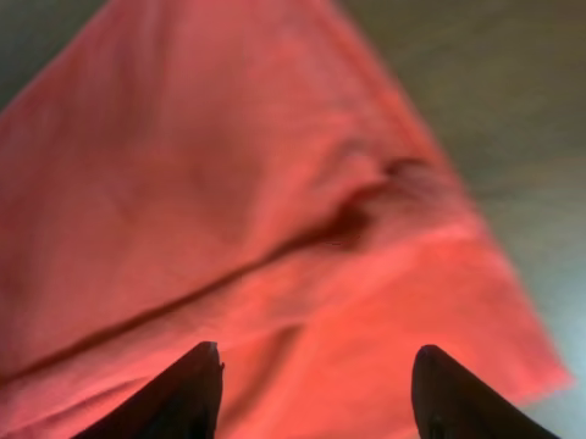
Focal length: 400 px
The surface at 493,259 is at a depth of 8.1 in.
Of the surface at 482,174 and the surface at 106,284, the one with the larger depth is the surface at 106,284.
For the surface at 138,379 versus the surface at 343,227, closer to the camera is the surface at 343,227.
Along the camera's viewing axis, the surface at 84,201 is 11.1 in out.
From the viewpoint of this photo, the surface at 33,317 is 11.7 in away.
